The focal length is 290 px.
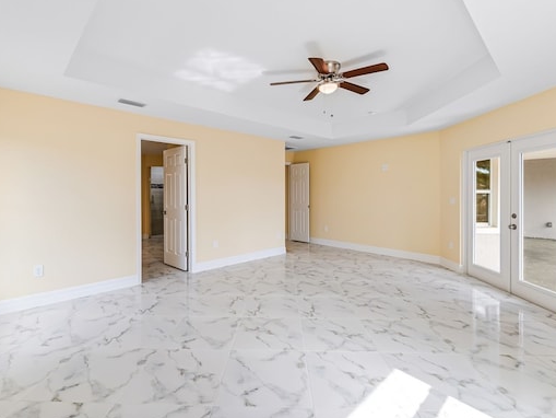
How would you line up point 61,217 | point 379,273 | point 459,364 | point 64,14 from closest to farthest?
point 64,14
point 459,364
point 61,217
point 379,273

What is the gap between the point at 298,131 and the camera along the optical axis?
5479 millimetres

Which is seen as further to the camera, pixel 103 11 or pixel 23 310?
pixel 23 310

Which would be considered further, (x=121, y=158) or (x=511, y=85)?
(x=121, y=158)

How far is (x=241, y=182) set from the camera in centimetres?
565

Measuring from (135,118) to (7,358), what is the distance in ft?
10.1

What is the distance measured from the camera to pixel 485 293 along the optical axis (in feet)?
13.0

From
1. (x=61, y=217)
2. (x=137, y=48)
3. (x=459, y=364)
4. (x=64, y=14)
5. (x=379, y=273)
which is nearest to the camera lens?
(x=64, y=14)

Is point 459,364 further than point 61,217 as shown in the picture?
No

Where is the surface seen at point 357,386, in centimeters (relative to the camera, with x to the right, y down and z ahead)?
(54, 120, 203)

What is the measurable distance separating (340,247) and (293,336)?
4647mm

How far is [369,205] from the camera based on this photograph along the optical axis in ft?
21.7

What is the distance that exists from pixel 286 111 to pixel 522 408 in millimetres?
4455

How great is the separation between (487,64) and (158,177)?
8123 millimetres

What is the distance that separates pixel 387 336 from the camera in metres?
2.74

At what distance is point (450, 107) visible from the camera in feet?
13.0

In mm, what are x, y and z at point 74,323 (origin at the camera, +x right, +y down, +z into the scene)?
(-2045, 1145, 2951)

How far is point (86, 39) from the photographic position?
261 centimetres

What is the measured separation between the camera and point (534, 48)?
242 cm

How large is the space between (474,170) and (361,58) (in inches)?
119

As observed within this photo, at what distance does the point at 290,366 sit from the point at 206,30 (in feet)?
9.20

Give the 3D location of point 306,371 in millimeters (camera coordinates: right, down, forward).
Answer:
(206, 1188, 2203)

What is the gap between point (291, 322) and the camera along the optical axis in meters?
3.04
